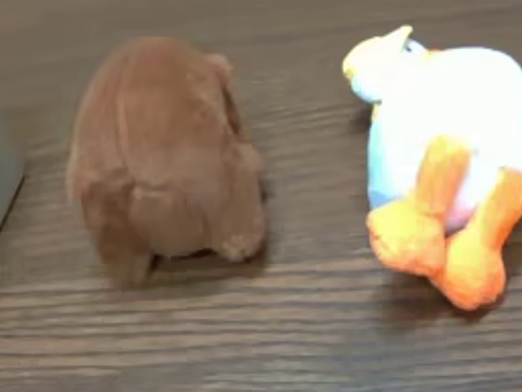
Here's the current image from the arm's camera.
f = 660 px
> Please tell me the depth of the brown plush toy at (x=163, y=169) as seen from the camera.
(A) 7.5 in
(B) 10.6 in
(B)
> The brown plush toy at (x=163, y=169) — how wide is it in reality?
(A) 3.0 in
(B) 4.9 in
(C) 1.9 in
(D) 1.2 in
(A)
